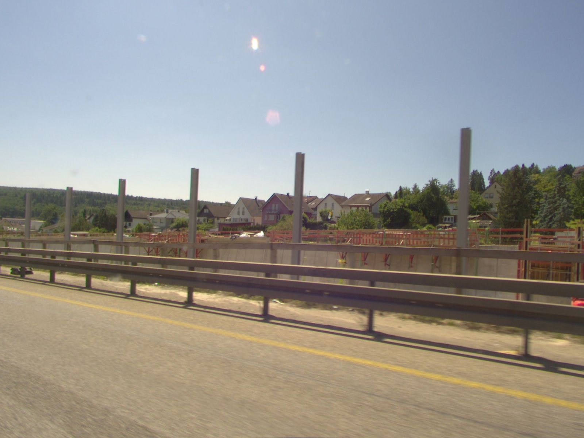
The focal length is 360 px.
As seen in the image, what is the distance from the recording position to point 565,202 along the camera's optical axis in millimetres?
45527

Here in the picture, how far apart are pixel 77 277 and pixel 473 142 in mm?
12172

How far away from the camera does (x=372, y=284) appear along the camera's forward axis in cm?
537

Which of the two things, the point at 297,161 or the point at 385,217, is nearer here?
the point at 297,161

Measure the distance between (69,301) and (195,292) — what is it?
259cm

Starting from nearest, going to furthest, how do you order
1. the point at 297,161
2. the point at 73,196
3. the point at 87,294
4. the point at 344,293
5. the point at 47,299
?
the point at 47,299
the point at 87,294
the point at 297,161
the point at 73,196
the point at 344,293

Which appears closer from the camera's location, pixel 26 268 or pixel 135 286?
pixel 135 286

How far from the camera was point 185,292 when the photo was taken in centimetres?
884

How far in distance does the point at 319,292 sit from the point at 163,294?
2627cm

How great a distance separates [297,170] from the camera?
462 inches

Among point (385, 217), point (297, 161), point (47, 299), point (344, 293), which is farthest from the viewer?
point (385, 217)

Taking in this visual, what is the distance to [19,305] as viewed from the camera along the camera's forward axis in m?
7.14

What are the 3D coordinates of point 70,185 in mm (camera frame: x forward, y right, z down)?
(19865, -12169, -1749)

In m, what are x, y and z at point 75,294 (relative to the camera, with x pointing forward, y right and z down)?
(8.46, -5.08, 1.71)

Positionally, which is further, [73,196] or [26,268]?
[73,196]

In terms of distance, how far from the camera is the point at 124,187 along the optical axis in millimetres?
17339

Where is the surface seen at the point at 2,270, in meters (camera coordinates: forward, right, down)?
(13.15, -10.56, 1.81)

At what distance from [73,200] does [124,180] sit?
494cm

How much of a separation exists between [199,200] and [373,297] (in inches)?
819

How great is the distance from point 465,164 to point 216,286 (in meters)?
6.70

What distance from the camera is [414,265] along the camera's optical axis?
2961 cm

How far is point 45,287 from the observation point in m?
9.44

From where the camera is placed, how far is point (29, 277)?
11376mm
